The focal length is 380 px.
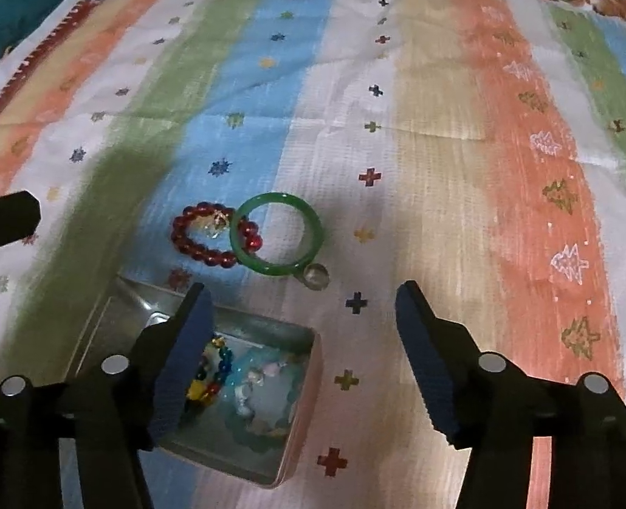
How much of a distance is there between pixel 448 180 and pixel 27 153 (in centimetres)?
49.9

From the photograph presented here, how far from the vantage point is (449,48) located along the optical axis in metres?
0.406

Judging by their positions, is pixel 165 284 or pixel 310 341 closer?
pixel 310 341

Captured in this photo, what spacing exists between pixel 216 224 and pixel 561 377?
306 millimetres

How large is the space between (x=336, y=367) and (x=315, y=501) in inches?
3.75

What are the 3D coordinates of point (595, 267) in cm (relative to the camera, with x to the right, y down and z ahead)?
(25.0, 2.1, 26.4)

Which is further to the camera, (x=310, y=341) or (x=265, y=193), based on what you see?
(x=265, y=193)

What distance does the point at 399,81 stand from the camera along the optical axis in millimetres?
374

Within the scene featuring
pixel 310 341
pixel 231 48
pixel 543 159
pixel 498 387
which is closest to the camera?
pixel 498 387

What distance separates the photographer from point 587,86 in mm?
372

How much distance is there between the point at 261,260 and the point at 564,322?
0.249 metres

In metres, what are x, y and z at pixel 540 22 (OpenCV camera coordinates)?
(0.379, -0.364, 0.442)

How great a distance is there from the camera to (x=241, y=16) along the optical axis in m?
0.470

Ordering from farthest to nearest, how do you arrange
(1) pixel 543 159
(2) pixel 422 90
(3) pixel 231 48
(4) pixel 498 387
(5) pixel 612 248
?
1. (3) pixel 231 48
2. (2) pixel 422 90
3. (1) pixel 543 159
4. (5) pixel 612 248
5. (4) pixel 498 387

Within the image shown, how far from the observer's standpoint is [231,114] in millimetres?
369

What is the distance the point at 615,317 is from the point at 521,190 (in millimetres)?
149

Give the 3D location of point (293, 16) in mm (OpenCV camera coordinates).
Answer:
(-28, -340, 459)

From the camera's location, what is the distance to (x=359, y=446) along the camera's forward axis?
0.220m

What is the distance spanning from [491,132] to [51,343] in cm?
45.5

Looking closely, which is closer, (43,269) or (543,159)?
(43,269)

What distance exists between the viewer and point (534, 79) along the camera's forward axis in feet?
1.234

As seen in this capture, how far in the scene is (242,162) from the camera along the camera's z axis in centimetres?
33.9

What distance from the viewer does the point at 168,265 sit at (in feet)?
0.969
